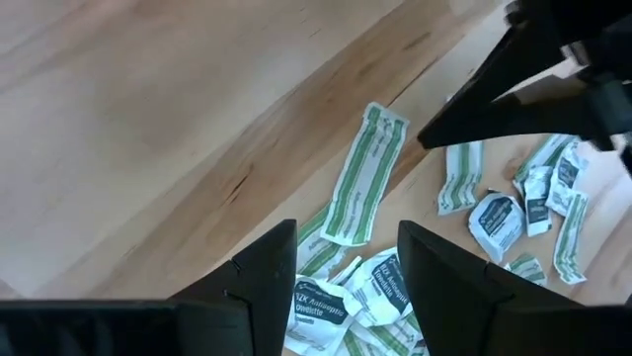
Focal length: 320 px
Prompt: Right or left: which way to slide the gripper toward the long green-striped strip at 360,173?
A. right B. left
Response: A

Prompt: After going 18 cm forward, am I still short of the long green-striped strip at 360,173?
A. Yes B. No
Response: B

